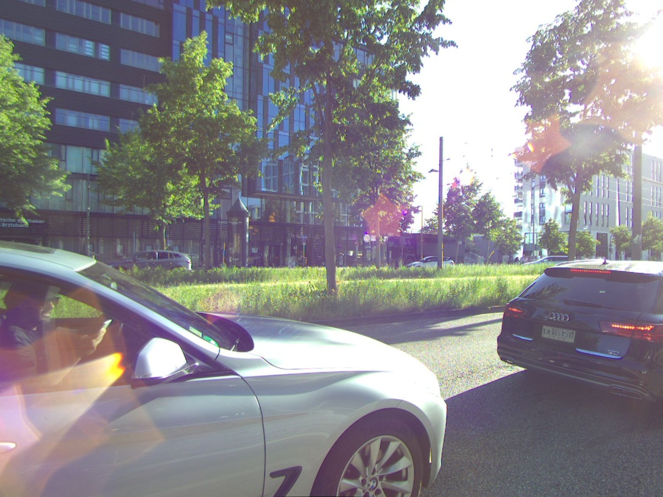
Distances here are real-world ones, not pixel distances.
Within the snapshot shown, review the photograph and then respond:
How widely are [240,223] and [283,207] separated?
19.5 m

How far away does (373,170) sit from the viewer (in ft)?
71.6

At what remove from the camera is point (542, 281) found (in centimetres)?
473

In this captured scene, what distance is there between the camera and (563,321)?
4.21 m

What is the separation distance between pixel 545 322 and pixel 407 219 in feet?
116

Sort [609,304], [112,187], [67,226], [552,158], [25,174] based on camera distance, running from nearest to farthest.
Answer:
[609,304], [552,158], [25,174], [112,187], [67,226]

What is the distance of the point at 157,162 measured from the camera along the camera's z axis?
57.4 ft

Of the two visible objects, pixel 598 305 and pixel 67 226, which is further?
pixel 67 226

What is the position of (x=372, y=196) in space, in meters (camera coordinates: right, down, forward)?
(2.32, -2.86, 23.55)

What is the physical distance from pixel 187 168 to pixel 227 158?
6.97ft

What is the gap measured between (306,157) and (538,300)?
5721 millimetres

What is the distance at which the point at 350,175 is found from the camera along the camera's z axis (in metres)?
21.4

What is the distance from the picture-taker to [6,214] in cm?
3542

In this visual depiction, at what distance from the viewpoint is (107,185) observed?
86.1 ft

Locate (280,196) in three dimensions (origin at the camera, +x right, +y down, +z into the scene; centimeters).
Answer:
(-636, -627, 5059)

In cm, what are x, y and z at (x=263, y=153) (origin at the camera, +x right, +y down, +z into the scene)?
(-149, -199, 886)

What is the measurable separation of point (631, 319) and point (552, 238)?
55.6 metres

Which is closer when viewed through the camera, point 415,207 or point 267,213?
point 415,207

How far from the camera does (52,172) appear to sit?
27.5 metres

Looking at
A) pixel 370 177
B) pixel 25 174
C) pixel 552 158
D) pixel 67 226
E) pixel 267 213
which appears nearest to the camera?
pixel 552 158

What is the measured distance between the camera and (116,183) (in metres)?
27.0

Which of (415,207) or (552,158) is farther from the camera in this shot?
(415,207)

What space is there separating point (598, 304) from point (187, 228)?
141ft
